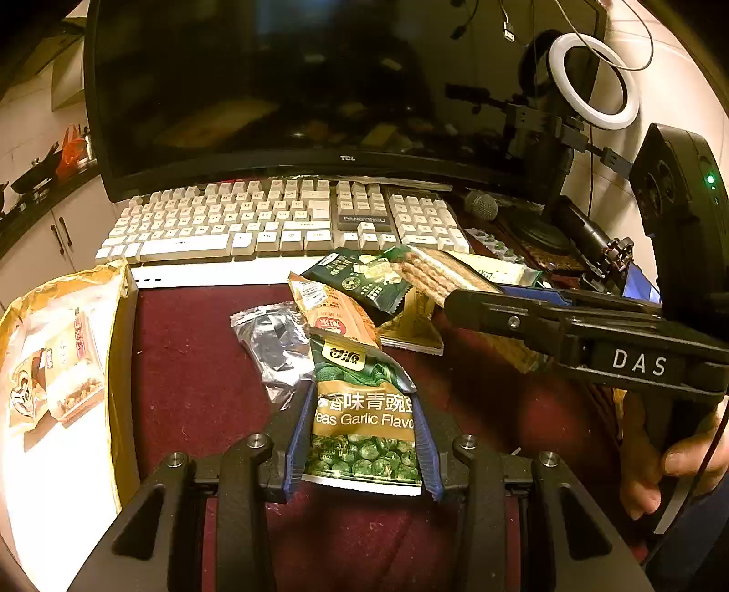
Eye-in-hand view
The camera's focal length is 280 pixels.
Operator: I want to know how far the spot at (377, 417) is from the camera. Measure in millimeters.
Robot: 100 mm
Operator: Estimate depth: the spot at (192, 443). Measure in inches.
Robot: 5.1 in
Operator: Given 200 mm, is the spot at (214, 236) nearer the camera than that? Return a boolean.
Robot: false
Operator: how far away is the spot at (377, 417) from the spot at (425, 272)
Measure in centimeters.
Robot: 8.1 cm
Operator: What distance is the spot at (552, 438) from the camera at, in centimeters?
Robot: 14.8 cm
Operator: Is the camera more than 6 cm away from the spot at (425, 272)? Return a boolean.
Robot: true
